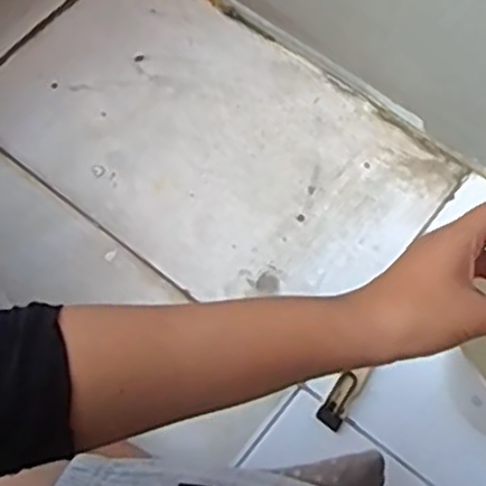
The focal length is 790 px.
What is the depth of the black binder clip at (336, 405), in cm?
61.3
